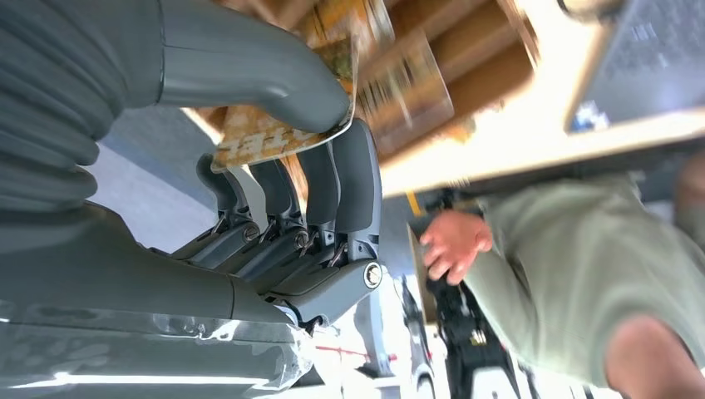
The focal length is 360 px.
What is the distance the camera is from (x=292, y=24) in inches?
8.49

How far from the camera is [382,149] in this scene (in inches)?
9.45

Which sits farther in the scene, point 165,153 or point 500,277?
point 165,153

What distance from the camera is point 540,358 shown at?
2.178 ft

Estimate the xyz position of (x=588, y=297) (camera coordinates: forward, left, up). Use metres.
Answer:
(0.630, -0.421, -0.166)

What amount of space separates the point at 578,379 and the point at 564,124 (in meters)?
0.473

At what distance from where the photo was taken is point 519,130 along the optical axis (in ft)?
1.548

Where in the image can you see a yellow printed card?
[250,141]

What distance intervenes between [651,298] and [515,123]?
42.1 centimetres

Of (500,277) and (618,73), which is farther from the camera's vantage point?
(500,277)

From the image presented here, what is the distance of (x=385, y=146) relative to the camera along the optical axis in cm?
23.7

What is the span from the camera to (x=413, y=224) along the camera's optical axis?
2.452 m

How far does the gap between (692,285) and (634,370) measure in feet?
0.598

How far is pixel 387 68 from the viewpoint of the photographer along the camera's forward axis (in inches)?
8.40

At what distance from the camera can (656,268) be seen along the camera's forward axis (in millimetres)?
618

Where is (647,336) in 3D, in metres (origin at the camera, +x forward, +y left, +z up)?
(0.579, -0.484, -0.216)

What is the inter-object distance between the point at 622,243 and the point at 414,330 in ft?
4.347
